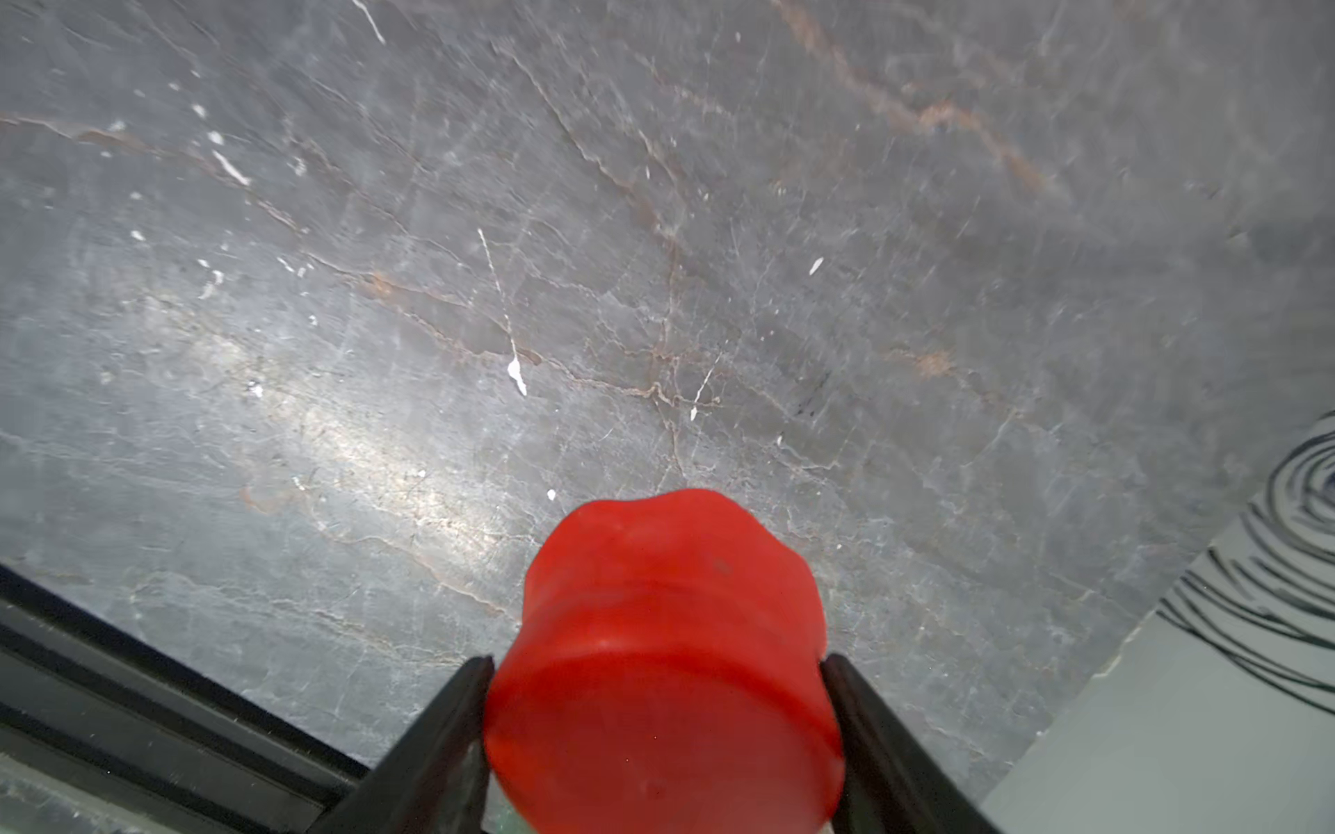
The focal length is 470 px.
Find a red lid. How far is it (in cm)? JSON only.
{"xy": [660, 714], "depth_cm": 6.8}
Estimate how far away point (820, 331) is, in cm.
23.4
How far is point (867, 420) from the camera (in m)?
0.25
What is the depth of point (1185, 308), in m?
0.28
